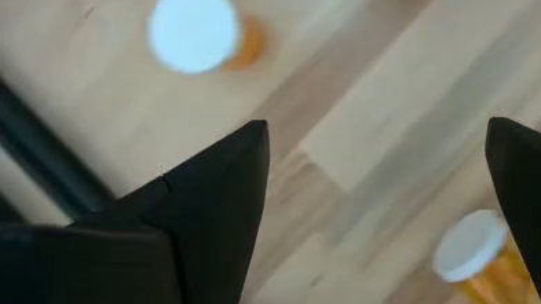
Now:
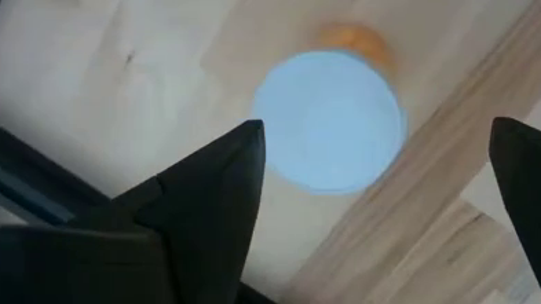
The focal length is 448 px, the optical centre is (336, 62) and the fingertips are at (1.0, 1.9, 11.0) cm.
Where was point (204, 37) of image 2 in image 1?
[144, 5]
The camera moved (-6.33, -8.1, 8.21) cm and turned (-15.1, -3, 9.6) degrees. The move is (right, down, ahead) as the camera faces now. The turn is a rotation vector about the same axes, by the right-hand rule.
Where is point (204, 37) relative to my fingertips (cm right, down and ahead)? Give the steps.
Same point in image 1: (144, 5)
Lens distortion: small
Without the rotation = (144, 5) rotated by (15.1, 3, -9.6) degrees = (143, -85)
Shift in y = -85 - 37 = -122 px
Pixels from centre = -85 - 62 = -147 px
Depth = (focal length × move down - pixels from centre × move ahead) / shift = (448 × (-8.1) - (-147) × 8.21) / (-122) = (-3628.8 - (-1206.87)) / (-122) = -2421.93 / (-122) = 19.9 cm
Right of the camera = (x - centre x) × depth / focal length = (204 - 336) × 19.9 / 448 = -5.9 cm
Down from the camera = (y - centre y) × depth / focal length = (37 - 62) × 19.9 / 448 = -1.1 cm
Offset = (right, down, depth) - fingertips = (-5.9, -1.1, 19.9) - (1.0, 1.9, 11.0) = (-6.9, -3.0, 8.9) cm
If I closed now, would that point be between the fingertips? no
